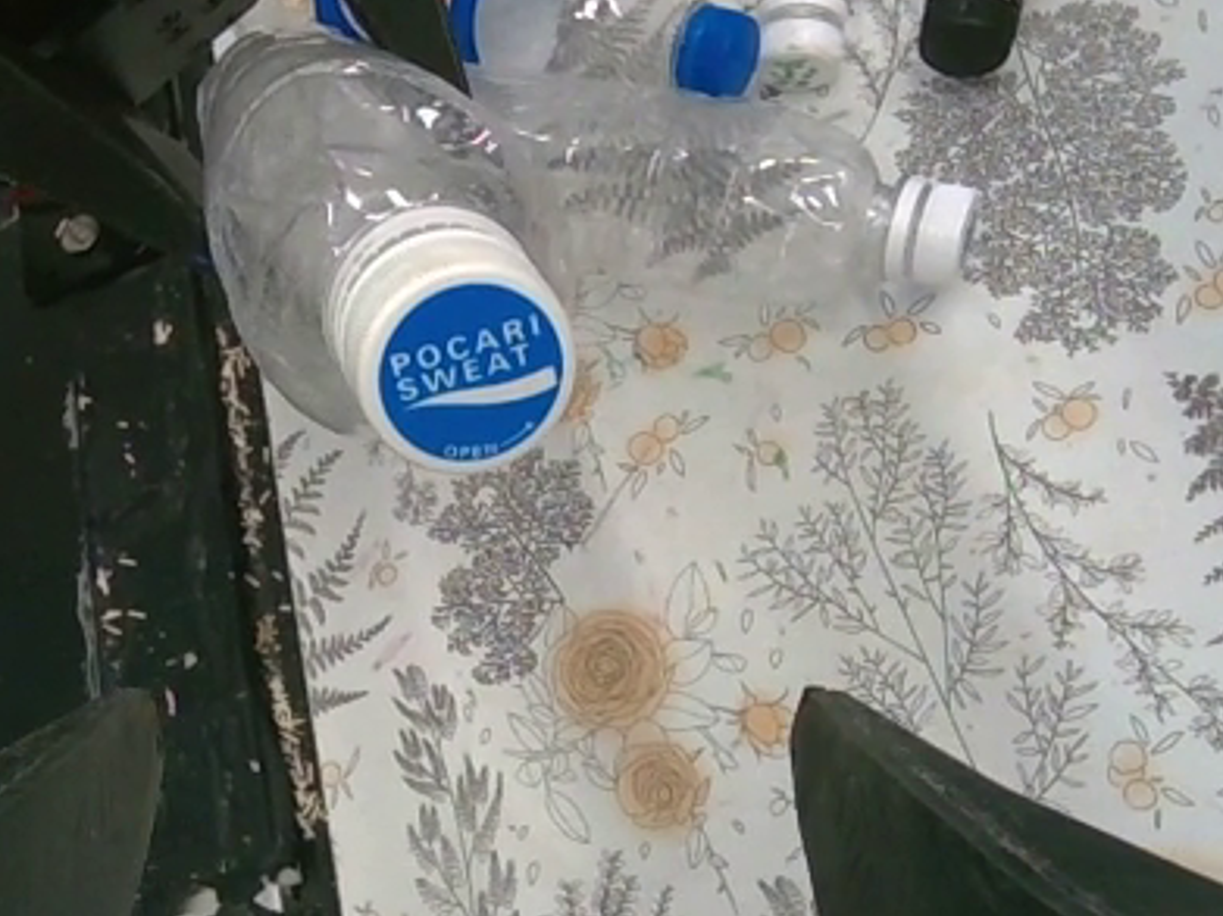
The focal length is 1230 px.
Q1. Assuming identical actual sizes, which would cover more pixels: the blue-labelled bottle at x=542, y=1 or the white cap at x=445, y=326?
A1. The white cap.

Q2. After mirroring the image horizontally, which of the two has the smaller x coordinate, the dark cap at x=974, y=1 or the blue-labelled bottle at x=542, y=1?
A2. The dark cap.

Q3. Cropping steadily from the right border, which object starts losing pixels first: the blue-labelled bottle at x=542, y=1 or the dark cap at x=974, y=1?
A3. The dark cap.

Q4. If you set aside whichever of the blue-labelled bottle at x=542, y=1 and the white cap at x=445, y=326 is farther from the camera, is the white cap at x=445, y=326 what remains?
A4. Yes.

